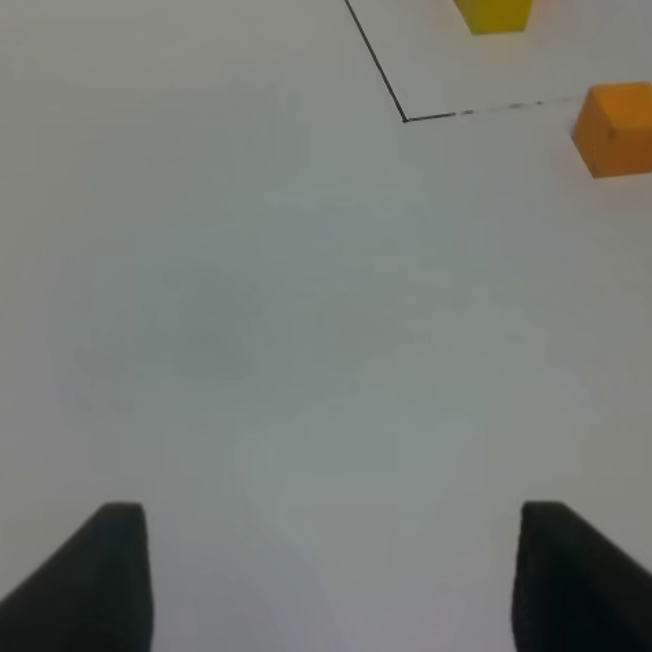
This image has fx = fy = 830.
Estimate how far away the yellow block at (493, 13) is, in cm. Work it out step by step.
True size ≈ 4.9 cm
Opposite edges: (461, 13), (529, 13)
Size in the image = 529 − 461 = 68 px
Distance = focal length × true size / size in the image = 830 × 4.9 / 68 = 59.8 cm
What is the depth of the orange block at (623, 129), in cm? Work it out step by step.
True size ≈ 5.5 cm
Opposite edges: (620, 84), (627, 173)
Size in the image = √((627 − 620)² + (173 − 84)²) = 89 px
Distance = focal length × true size / size in the image = 830 × 5.5 / 89 = 51.3 cm
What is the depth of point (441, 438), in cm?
40.6
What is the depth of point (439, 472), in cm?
39.5
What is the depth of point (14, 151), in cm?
51.3
